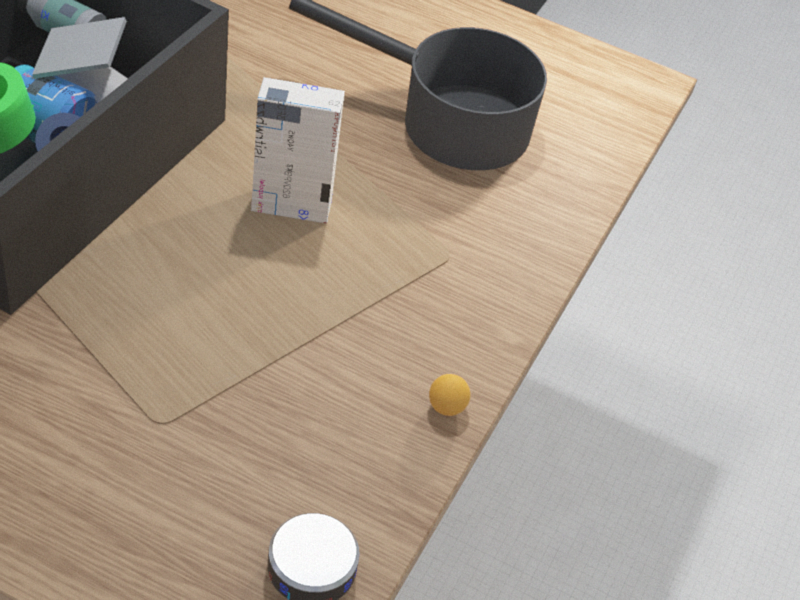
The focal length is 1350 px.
Query: Tell me how far into the scene the can @ [313, 558] sits, measured from the camera. Round it. Spell it out.
Result: One hundred twenty-six centimetres
Query: Could you estimate how far the tile @ [79, 48] is from the camera? Round it. Spell it out.
Result: One hundred fifty-six centimetres
Query: i need the depth for the point at [645, 143]
Round it. Spell it out.
Result: One hundred seventy-seven centimetres
Query: 280 centimetres — is the box @ [296, 149] closer than that to the camera?
Result: Yes
Query: Given the ball @ [449, 394] and the point at [465, 34], return the one farther from the camera.
Result: The point at [465, 34]
Query: hey which is further back, the point at [262, 191] or the point at [591, 586]
Result: The point at [591, 586]
Query: Nearer to camera: the point at [723, 137], or the point at [2, 96]?
Result: The point at [2, 96]
Query: How far off is the point at [11, 286] from whoever took this picture? Round it. Spell it out.
Result: One hundred forty-two centimetres
